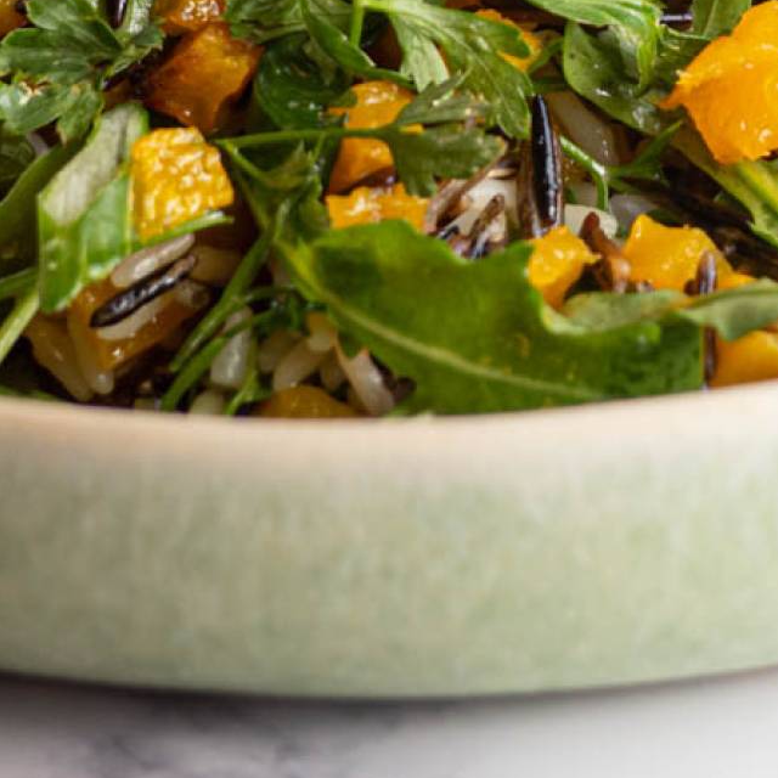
> the depth at the arugula leaf seen at x=473, y=321 (inches)?
Somewhere near 12.0 in.
> Determine the distance from the point at x=564, y=170 to the arugula leaf seen at x=473, y=321. Answer in inches.
1.2 in or so.
> Camera-to-point at x=765, y=117 range (inches)?
Roughly 12.9 in from the viewpoint.
> Q: distance between the point at x=768, y=175 and the point at x=765, y=117 (inches)?
~0.3 in
> the point at x=358, y=491 or the point at x=768, y=175 nearer to camera
The nearer one is the point at x=358, y=491.
> How far back from the lens is the point at x=564, y=170 (inches)?
Somewhere near 13.1 in.
